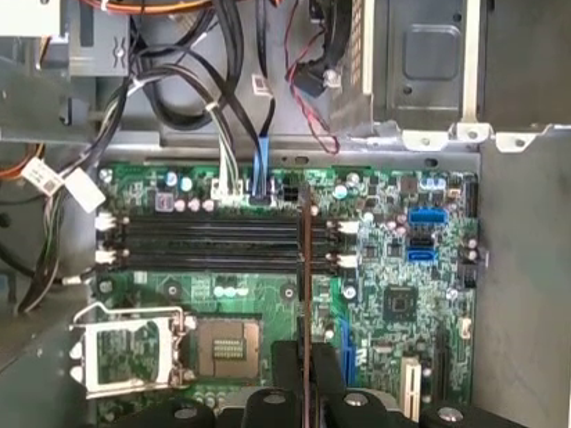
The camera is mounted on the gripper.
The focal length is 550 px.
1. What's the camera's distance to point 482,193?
About 35.3 centimetres
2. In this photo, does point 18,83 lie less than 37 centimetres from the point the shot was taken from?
Yes
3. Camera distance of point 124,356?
About 35.8 centimetres
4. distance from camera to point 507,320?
About 32.0 centimetres
